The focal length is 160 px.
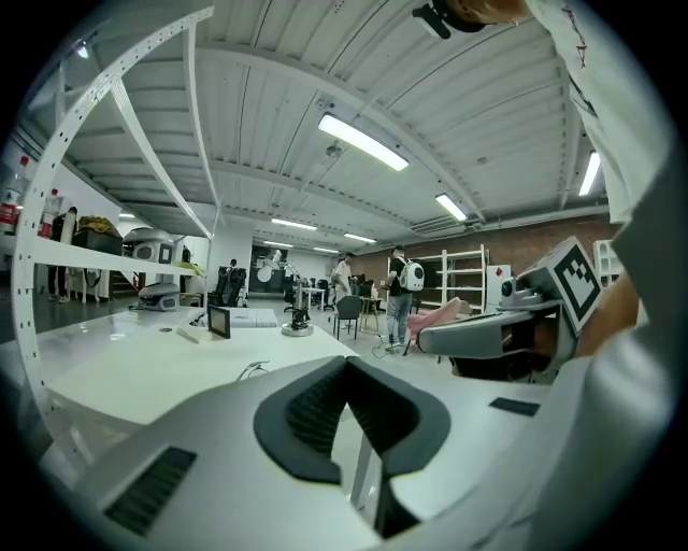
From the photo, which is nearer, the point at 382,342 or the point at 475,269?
the point at 382,342

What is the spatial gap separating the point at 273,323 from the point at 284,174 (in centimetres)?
261.3

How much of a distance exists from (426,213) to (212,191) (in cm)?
418.0

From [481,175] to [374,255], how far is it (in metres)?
3.626

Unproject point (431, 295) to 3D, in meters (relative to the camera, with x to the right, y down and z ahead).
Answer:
(2.465, 0.631, 4.075)

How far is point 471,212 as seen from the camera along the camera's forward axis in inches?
124.16

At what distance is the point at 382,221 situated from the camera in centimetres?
426.6

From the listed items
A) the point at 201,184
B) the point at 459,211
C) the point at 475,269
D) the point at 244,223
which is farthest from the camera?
the point at 244,223

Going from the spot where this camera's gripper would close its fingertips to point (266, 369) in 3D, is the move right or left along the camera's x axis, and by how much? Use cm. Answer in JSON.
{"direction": "left", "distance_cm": 20.2}

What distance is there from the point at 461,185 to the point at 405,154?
120.8 cm

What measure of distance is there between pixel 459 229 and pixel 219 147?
5311 millimetres

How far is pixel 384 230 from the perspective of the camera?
15.940 ft

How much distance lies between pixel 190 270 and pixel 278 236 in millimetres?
4143

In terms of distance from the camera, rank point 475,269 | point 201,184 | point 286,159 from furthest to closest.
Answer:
point 475,269 > point 286,159 > point 201,184

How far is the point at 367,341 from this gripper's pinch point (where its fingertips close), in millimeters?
2775

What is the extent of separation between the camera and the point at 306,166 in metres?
2.377

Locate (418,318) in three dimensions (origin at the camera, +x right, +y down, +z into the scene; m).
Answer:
(0.999, 0.590, 1.937)

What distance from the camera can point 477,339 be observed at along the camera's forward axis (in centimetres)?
10.2

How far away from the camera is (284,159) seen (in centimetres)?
220.3

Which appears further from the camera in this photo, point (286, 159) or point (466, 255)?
point (466, 255)

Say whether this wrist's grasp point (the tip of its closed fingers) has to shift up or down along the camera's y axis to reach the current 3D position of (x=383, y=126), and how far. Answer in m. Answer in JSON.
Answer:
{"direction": "up", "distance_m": 1.599}

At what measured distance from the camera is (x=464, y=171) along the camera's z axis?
78.89 inches

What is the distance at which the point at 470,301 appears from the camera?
3344mm

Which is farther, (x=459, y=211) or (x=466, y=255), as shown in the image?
(x=466, y=255)

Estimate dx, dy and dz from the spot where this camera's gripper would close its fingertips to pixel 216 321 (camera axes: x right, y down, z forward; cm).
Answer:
(-50.4, 14.2, 43.2)

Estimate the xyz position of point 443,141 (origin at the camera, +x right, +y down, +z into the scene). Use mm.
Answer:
(1337, -1712, 1573)

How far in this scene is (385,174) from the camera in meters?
2.474
